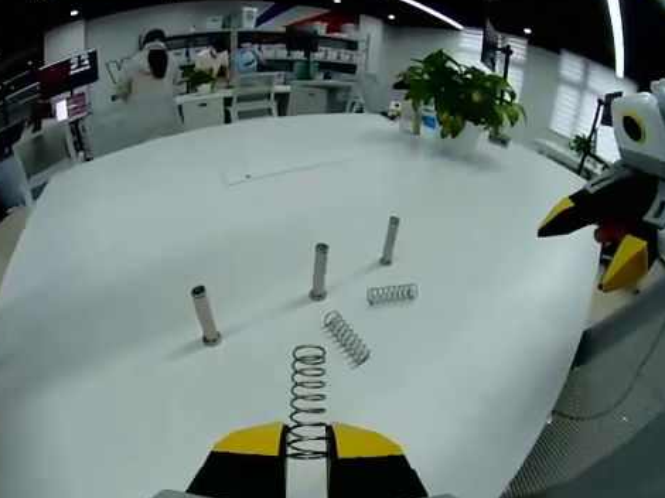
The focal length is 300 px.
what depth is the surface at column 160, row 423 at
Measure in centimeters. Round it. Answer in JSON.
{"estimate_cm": 16}
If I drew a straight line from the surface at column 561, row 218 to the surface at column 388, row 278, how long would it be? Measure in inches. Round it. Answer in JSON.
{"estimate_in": 8}
